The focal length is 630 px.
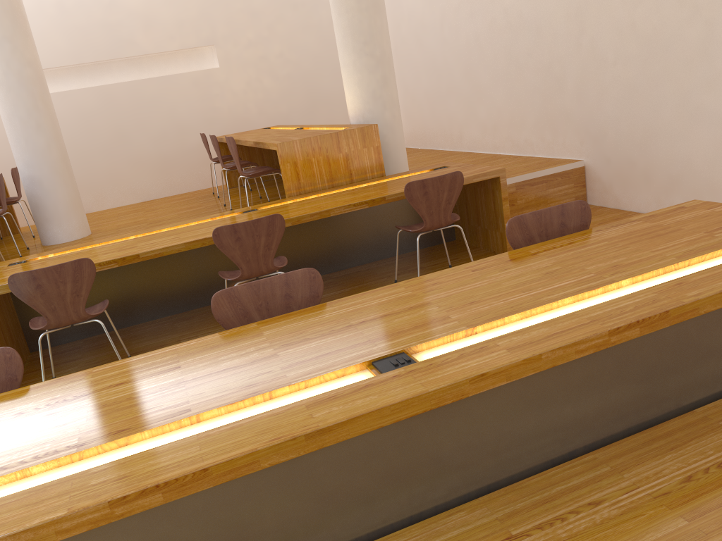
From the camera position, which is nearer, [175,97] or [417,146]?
[175,97]

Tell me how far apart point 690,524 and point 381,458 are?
0.65 metres

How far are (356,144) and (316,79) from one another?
12.5 feet

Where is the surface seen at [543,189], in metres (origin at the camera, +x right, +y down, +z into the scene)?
(1.50, -0.66, 5.12)

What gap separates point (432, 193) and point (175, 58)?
5.14 m

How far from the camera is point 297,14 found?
7.69 metres

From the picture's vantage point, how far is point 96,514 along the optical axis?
1.17 meters

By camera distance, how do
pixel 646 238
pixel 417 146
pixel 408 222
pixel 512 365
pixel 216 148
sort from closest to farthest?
pixel 512 365 < pixel 646 238 < pixel 408 222 < pixel 216 148 < pixel 417 146

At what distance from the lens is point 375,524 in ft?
4.64

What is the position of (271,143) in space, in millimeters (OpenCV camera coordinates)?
(-634, -905, 4447)

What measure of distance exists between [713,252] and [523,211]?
10.5 ft

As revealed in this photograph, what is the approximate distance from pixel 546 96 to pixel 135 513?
5.13 m

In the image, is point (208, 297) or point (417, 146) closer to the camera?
point (208, 297)

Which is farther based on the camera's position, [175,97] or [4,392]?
[175,97]

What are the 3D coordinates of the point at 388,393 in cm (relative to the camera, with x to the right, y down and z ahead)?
(6, 27, 139)

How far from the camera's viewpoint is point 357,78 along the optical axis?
4899 millimetres

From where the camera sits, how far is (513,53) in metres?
5.74

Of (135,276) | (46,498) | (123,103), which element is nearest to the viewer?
(46,498)

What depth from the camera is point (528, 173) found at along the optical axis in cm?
503

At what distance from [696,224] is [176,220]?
179 inches

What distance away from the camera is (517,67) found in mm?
5746

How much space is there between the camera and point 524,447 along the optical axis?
1520 mm

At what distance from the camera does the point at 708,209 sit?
2365 mm
